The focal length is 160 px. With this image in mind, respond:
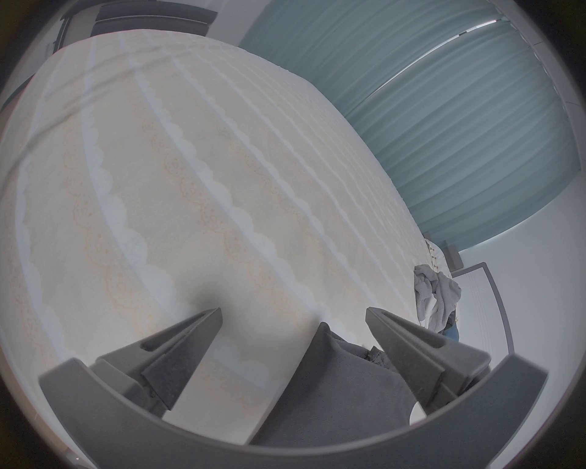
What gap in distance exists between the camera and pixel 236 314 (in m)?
0.10

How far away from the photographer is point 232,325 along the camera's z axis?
0.09 metres

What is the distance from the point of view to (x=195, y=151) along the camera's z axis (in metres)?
0.12

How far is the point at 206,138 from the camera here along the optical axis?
0.446 feet

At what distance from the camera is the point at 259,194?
153mm

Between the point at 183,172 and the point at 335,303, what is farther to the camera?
the point at 335,303

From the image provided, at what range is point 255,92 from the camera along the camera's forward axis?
24.3cm

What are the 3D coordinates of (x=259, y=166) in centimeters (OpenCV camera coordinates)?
(-3.6, -7.7, 16.9)

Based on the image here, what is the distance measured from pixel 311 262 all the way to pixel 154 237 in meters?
0.14

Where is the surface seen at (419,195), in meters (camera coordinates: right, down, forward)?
(1.146, -0.356, 1.164)

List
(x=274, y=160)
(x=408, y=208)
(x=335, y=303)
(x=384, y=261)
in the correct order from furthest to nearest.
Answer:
(x=408, y=208)
(x=384, y=261)
(x=274, y=160)
(x=335, y=303)

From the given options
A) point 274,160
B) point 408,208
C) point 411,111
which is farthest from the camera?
point 408,208

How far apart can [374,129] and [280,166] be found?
140.8 centimetres

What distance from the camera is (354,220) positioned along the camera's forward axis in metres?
0.26

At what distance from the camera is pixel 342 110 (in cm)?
113.2

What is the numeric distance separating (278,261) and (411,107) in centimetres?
157.4

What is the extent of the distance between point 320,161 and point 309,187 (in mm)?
102

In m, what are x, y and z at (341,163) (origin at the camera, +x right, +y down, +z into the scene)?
(0.115, -0.166, 0.342)

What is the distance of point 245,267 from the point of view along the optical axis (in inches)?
4.61

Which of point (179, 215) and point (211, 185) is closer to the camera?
point (179, 215)

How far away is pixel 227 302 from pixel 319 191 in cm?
18.8

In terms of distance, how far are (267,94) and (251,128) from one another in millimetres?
188

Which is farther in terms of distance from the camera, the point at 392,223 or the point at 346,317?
the point at 392,223
